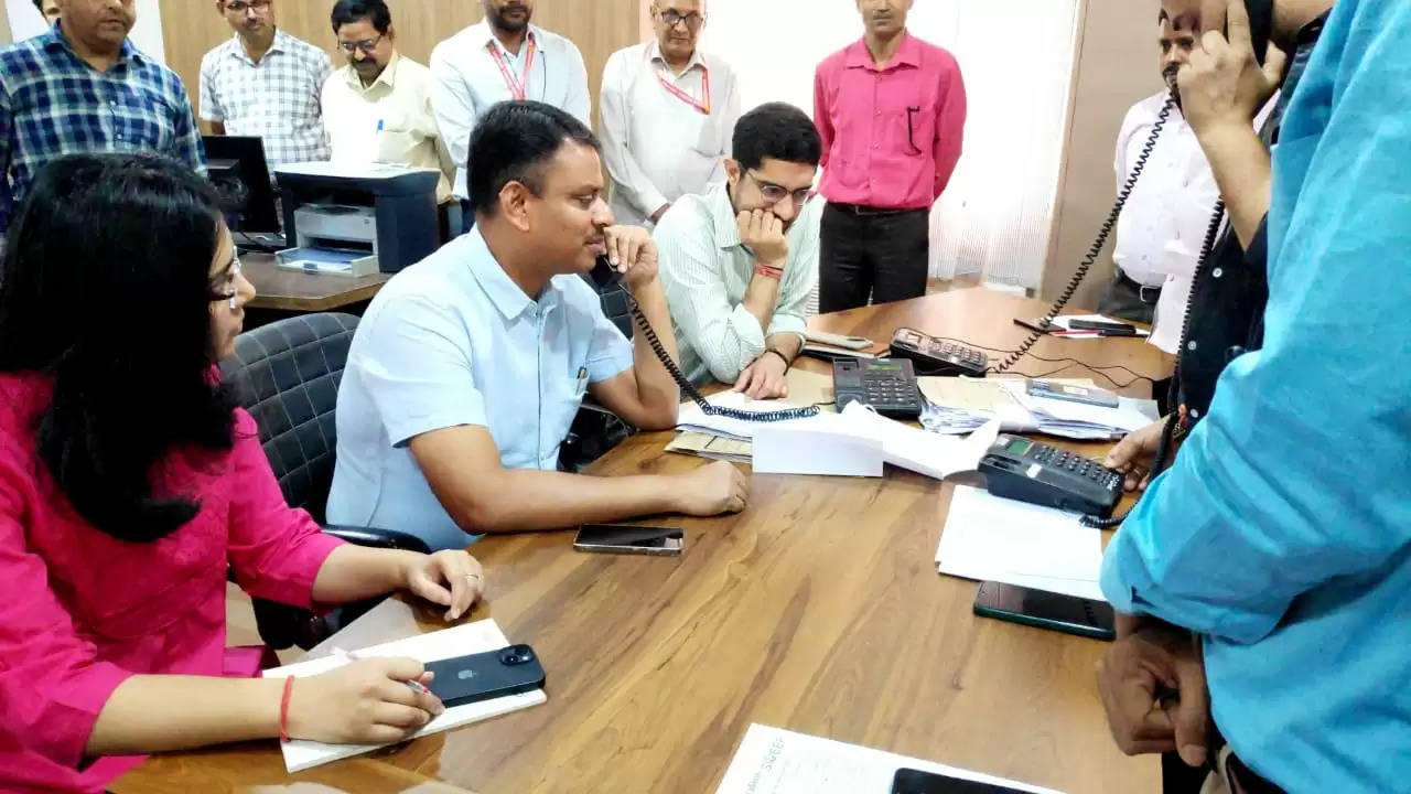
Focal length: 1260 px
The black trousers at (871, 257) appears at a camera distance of 3.40 meters.
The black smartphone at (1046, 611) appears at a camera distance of 1.41 meters.
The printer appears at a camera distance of 2.91 meters.
